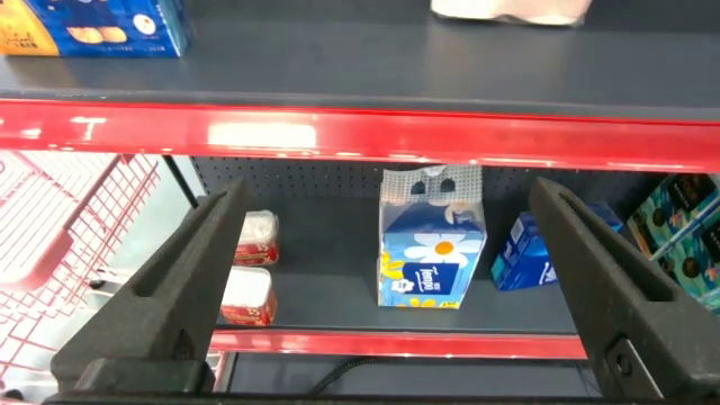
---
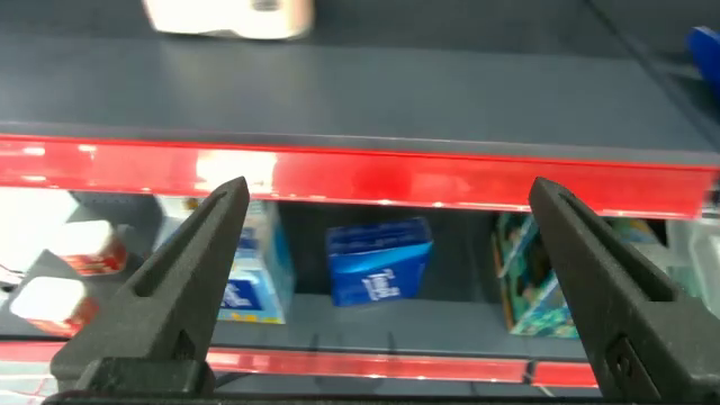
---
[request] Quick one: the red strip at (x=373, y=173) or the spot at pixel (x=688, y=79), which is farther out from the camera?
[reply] The spot at pixel (x=688, y=79)
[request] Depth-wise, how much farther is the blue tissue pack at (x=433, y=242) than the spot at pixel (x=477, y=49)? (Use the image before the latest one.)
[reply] 14.0 centimetres
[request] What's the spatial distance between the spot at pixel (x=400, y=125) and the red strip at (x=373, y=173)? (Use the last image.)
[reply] 4.4 centimetres
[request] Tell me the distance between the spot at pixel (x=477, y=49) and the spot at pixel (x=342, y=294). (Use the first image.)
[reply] 44.4 centimetres
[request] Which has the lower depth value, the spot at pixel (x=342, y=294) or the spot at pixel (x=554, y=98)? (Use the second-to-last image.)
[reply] The spot at pixel (x=554, y=98)
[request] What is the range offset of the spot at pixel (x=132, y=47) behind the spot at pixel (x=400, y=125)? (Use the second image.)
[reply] 8.4 centimetres
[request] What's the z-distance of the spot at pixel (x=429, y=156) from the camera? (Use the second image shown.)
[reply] 25.0 centimetres
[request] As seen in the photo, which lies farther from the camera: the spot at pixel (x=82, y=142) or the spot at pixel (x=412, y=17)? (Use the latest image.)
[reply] The spot at pixel (x=412, y=17)
